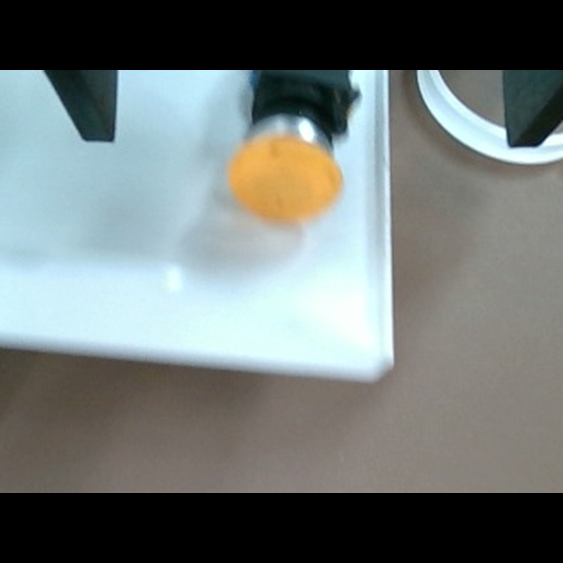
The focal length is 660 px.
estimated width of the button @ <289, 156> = 0.04 m
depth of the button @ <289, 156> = 0.22 m
